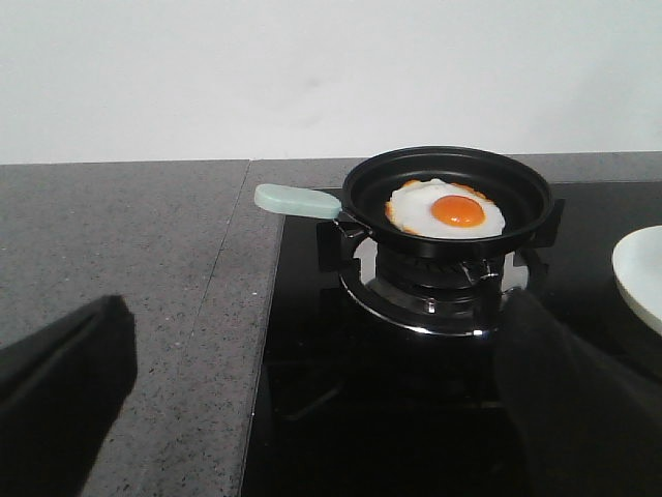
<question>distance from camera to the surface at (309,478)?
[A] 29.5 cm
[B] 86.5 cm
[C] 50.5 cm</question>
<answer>[A] 29.5 cm</answer>
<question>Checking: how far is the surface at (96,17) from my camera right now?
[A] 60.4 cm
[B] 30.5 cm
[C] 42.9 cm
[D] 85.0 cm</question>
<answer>[A] 60.4 cm</answer>
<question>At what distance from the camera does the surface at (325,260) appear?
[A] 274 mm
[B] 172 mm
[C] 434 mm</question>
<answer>[C] 434 mm</answer>
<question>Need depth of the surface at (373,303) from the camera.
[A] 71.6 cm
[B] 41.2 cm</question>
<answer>[B] 41.2 cm</answer>
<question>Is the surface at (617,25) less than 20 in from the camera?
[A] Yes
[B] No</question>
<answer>[B] No</answer>
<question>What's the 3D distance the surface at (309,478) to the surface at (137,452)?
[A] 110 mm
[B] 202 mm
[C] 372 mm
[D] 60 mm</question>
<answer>[A] 110 mm</answer>
